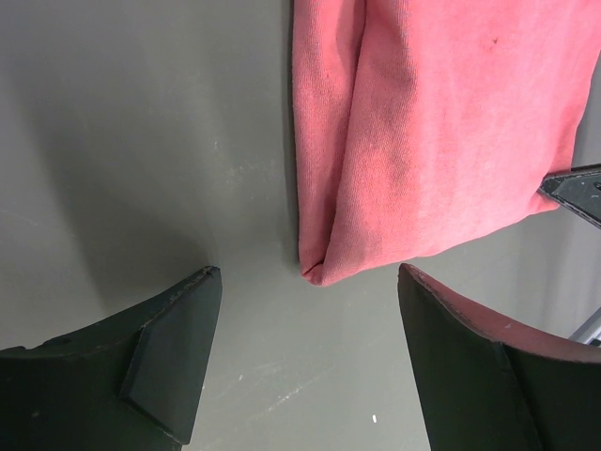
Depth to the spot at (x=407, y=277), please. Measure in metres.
0.134 m.
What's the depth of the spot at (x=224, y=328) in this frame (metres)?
0.162 m.
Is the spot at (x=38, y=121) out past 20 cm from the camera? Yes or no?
No.
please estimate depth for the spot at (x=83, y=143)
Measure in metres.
0.114 m.
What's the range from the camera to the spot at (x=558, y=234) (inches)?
13.5 in.
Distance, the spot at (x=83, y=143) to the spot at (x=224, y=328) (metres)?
0.092 m.
